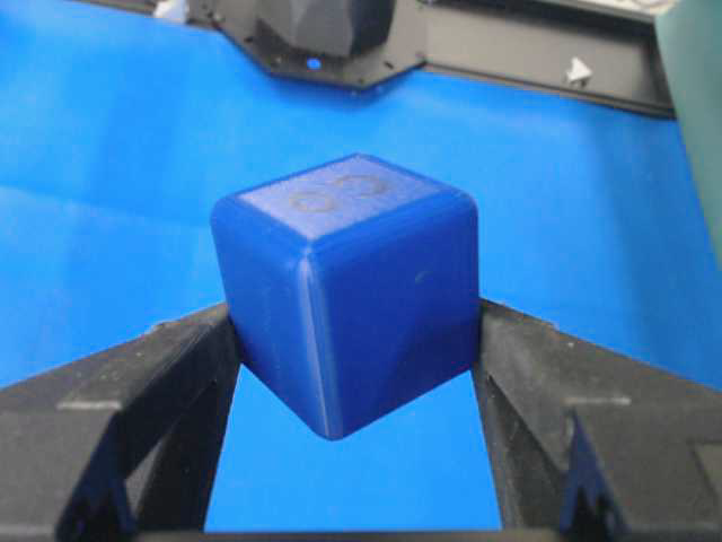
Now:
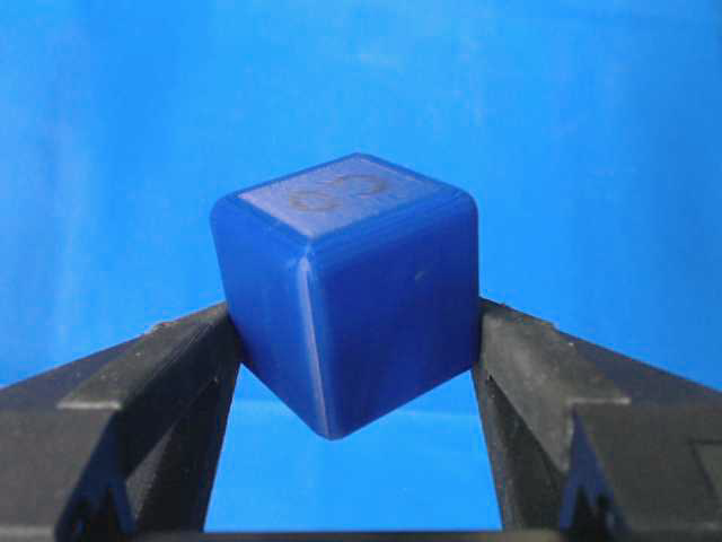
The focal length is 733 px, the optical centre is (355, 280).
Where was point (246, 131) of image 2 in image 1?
hidden
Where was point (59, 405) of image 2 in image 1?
on the gripper
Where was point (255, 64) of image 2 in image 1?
hidden
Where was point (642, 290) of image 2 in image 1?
out of view
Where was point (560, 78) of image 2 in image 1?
hidden
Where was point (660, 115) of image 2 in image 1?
hidden
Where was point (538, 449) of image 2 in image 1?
on the gripper
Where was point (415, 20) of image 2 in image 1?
hidden
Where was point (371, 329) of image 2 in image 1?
moved
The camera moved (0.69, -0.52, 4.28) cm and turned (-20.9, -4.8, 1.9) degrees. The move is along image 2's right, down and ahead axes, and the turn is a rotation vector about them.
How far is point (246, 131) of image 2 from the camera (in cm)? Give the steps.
Same point in image 1: hidden, so can't triangulate
Depth by eye ~ 41.4 cm
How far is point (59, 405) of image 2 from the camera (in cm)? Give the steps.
Same point in image 1: it moves with the camera, so can't triangulate
Depth by eye ~ 8.9 cm
